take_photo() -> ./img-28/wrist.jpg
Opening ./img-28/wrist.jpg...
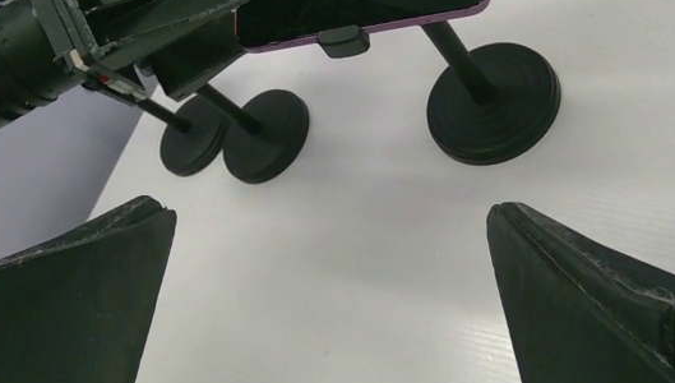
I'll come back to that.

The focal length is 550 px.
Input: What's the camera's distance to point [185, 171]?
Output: 66.1 centimetres
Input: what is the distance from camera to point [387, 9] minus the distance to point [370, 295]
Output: -16.5 centimetres
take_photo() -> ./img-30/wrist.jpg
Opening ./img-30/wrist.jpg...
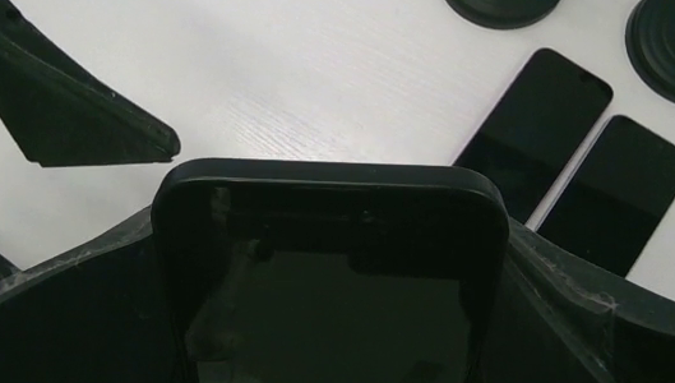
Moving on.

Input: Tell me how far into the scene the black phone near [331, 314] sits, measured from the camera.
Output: 11.6 centimetres
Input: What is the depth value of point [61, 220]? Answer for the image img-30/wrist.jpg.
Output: 45.1 centimetres
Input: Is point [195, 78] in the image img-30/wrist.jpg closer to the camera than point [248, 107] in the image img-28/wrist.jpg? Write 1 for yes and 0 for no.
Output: 1
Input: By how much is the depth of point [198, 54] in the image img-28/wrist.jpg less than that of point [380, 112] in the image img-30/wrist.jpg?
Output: 11.8 centimetres
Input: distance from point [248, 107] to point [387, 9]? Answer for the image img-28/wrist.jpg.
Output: 36.1 centimetres
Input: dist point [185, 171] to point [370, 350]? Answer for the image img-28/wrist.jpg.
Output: 33.8 centimetres
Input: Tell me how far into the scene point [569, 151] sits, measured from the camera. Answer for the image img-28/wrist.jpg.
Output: 40.9 centimetres
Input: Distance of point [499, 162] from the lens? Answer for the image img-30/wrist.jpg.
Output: 42.7 centimetres
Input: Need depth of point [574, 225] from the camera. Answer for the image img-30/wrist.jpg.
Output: 41.5 centimetres
